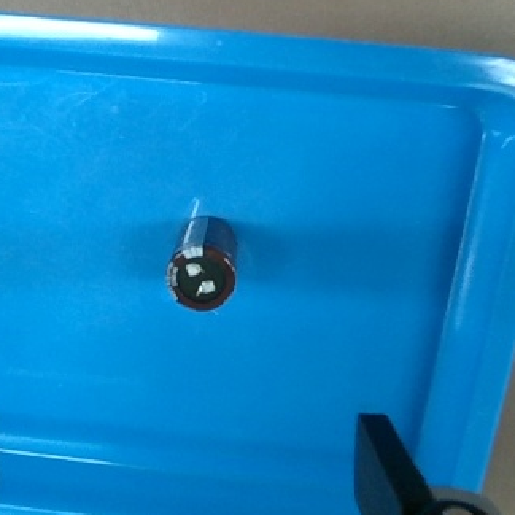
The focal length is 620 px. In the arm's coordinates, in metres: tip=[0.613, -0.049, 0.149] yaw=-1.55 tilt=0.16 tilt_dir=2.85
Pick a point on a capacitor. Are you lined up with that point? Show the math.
Capacitor: at (204, 267)
Going straight down, the gripper lands at: (201, 299)
Gap right in the picture ~ 0.001 m
Gap up in the picture ~ 0.015 m
Picture right, in the arm's axes = (cos(yaw), sin(yaw)) = (cos(-1.55), sin(-1.55)) = (0.021, -1.000)
Picture up, in the arm's axes = (-sin(yaw), cos(yaw)) = (1.000, 0.021)
Move = gap right * picture right + gap up * picture up = 0.001 * (0.021, -1.000) + 0.015 * (1.000, 0.021) = (0.015, -0.001) m
Goal = tip + move = (0.613, -0.049) + (0.015, -0.001) = (0.628, -0.050) m
Length of the move = sqrt(0.015**2 + (-0.001)**2) = 0.015 m
Lined up (within 0.02 m)? 0.015 < 0.02, so yes
